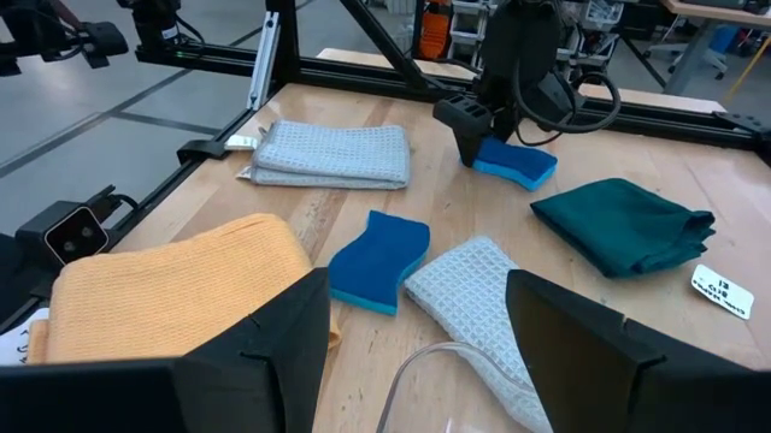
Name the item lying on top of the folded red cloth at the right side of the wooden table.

Nothing; that cloth is dark green.

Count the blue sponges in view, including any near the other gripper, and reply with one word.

Two

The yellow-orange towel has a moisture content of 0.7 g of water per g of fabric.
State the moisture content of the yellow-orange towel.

0.7 g of water per g of fabric

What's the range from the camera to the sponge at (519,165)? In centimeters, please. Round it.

Roughly 46 cm.

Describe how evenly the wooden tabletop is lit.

The tabletop is lit fairly evenly, with soft shadows.

